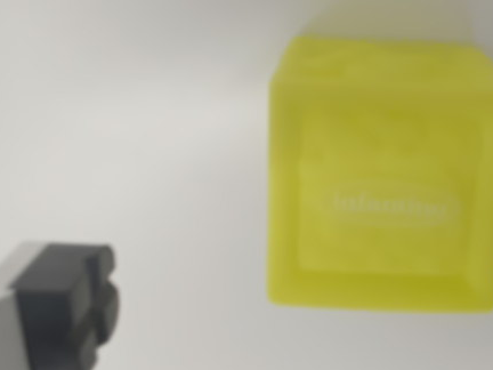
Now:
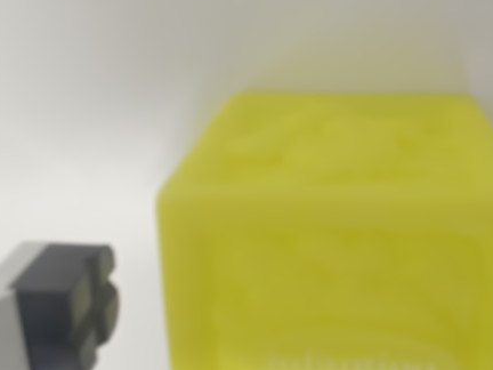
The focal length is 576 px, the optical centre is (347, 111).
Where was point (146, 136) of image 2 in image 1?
[226, 65]
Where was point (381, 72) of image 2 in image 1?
[407, 22]
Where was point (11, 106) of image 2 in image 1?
[126, 38]
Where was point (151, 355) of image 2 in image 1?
[216, 241]
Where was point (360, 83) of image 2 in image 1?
[390, 30]
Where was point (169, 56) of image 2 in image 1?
[248, 4]
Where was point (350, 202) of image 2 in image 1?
[397, 87]
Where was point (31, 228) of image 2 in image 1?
[132, 135]
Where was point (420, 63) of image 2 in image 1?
[437, 16]
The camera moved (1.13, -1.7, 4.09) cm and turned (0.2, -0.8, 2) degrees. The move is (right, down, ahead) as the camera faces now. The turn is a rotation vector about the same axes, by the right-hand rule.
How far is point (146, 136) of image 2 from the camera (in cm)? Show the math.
Same point in image 1: (226, 65)
Lens distortion: small
Corrected for the turn = (226, 65) rotated by (-0.2, 0.8, -2) degrees = (233, 71)
Parallax in x = 233 - 146 = 87 px
Pixels from centre = 233 - 347 = -114 px
Depth = (focal length × move right - pixels from centre × move ahead) / parallax = (576 × 1.13 - (-114) × 4.09) / 87 = (650.88 - (-466.26)) / 87 = 1117.14 / 87 = 12.8 cm
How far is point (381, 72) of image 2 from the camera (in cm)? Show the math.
Same point in image 1: (407, 22)
Lens distortion: small
Corrected for the turn = (407, 22) rotated by (-0.2, 0.8, -2) degrees = (412, 22)
Parallax in y = 22 - 72 = -50 px
Pixels from centre = 22 - 111 = -89 px
Depth = (focal length × move down - pixels from centre × move ahead) / parallax = (576 × (-1.7) - (-89) × 4.09) / (-50) = (-979.2 - (-364.01)) / (-50) = -615.19 / (-50) = 12.3 cm
